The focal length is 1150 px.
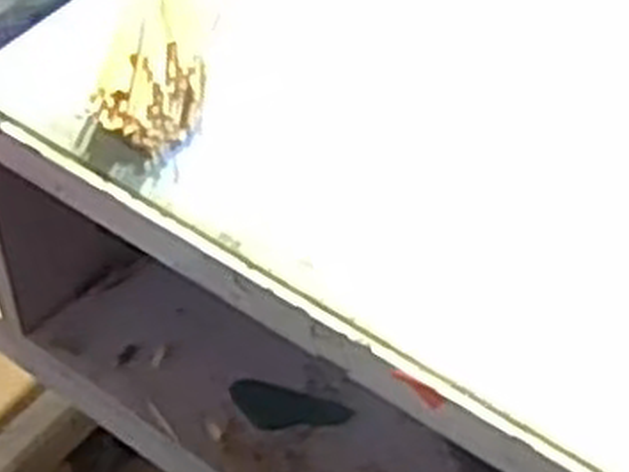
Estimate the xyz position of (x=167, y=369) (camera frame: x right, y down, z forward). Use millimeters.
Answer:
(-77, 71, 601)

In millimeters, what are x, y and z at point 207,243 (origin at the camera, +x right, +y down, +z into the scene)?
(-42, 3, 445)

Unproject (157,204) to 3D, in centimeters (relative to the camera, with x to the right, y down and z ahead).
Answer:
(-6.3, -1.2, 45.7)

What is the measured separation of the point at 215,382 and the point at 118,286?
86 millimetres

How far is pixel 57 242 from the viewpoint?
2.095 feet

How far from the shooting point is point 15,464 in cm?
117.8

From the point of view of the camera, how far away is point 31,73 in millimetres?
501

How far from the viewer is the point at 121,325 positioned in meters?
0.618

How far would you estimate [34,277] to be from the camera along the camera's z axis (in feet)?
2.072

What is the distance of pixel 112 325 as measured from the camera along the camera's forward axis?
620mm

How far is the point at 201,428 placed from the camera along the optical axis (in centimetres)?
57.8

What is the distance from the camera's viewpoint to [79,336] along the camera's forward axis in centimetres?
61.2

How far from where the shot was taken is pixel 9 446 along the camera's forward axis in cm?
117.8
